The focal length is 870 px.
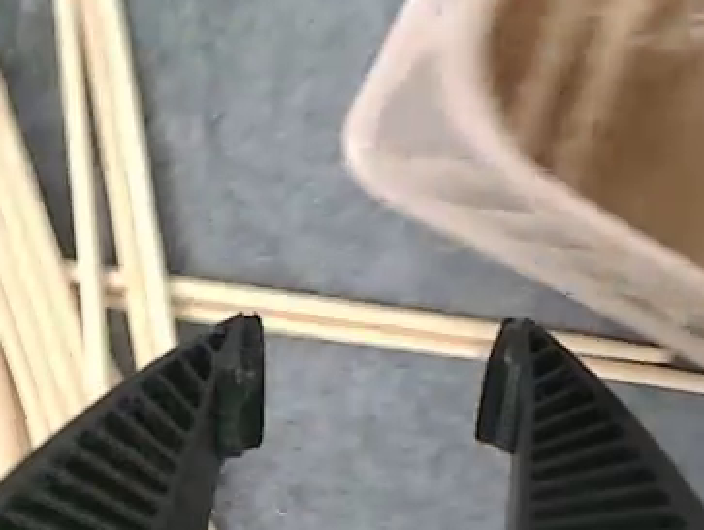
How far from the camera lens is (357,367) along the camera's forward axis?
0.256m

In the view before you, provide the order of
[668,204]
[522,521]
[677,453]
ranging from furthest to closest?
1. [677,453]
2. [668,204]
3. [522,521]

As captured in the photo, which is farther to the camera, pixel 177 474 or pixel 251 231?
pixel 251 231

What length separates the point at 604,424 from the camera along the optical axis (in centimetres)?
10.7

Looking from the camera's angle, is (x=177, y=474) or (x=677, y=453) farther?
(x=677, y=453)

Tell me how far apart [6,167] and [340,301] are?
9.9 centimetres

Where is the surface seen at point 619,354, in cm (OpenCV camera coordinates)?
(7.8, 2.6, 26.0)

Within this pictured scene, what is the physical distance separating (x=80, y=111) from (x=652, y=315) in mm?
172

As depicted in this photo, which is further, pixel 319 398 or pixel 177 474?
pixel 319 398

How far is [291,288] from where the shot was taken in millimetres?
252

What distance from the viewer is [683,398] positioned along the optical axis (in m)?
0.265

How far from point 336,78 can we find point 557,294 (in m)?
0.091

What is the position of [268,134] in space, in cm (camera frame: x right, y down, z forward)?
(-2.4, -3.7, 24.9)

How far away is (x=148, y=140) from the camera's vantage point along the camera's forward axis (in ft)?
0.808

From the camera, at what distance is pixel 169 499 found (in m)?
0.096

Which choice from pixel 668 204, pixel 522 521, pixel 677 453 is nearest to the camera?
pixel 522 521

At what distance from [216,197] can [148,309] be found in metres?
0.037

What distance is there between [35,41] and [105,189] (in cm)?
4.6

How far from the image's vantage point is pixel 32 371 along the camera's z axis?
0.783 feet

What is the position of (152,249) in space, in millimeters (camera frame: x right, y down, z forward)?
(-55, -4, 238)

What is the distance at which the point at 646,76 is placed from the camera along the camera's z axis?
0.752 feet

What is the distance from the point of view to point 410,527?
260 mm

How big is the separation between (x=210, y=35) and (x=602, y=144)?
0.115 m
